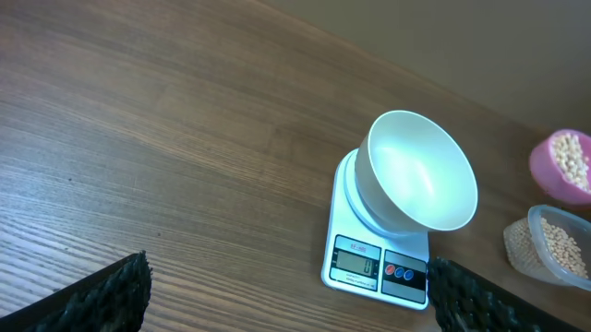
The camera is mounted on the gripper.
What is the Euclidean distance between the spot at (102, 123) and the spot at (321, 32) in centimeters? Reply in plain English.
Measured point to point, the spot at (102, 123) and the spot at (321, 32) are 43.2 cm apart.
Straight-line distance, the spot at (378, 130) to the spot at (199, 53) in centimeters? Reply in plain English.
Taking depth into account, the spot at (378, 130) and the spot at (199, 53) are 29.5 cm apart.
How distant is the spot at (427, 133) from the spot at (37, 71) in centimeters? Reply in plain English.
A straight line from the spot at (37, 71) to the spot at (427, 133) would be 50.7 cm long.
The spot at (102, 123) — depth in centimeters? Reply in plain English.
Seen from the camera, the spot at (102, 123) lies at a depth of 35.6 cm.
